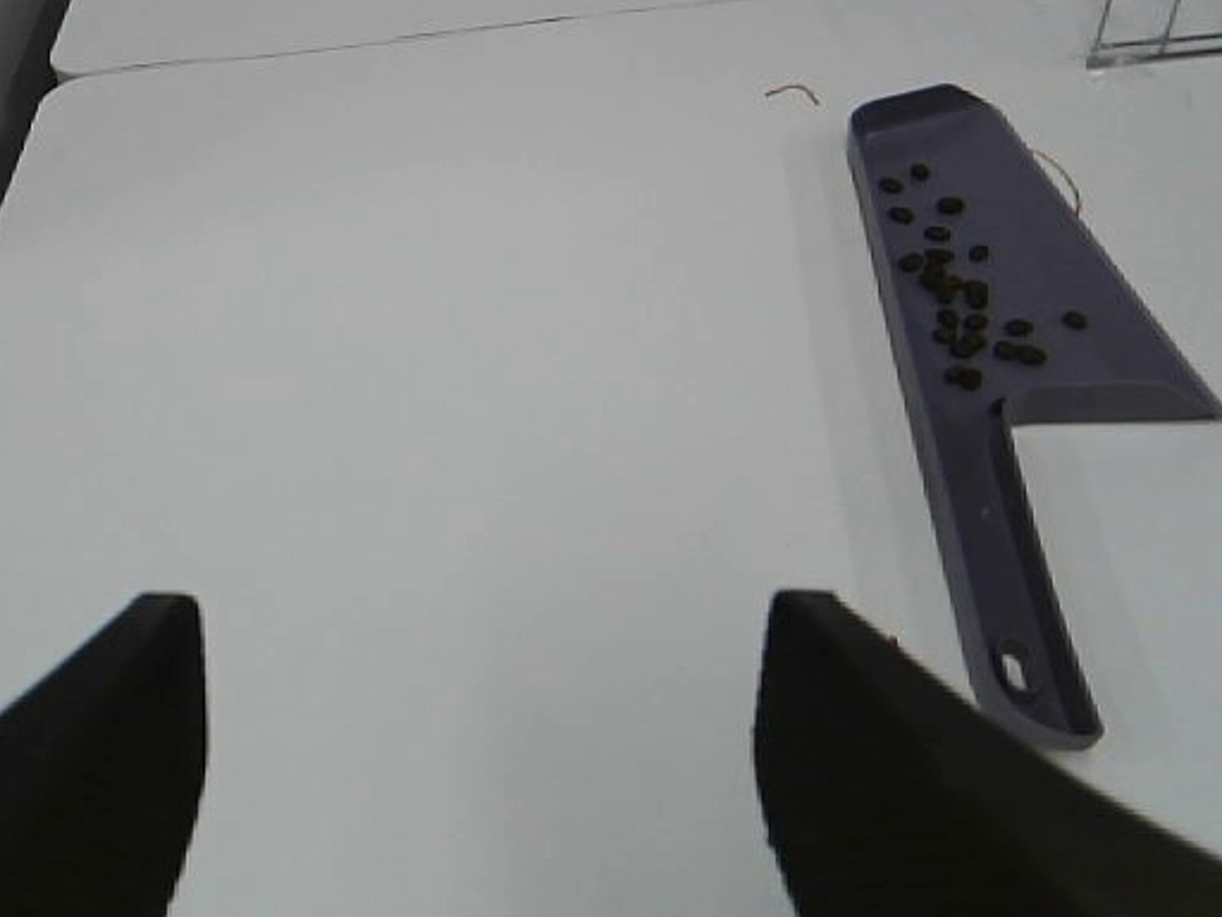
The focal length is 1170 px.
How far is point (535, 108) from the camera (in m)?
0.607
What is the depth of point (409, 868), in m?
0.359
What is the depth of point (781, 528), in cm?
42.3
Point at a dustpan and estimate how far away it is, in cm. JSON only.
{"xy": [1058, 335], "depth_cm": 46.4}
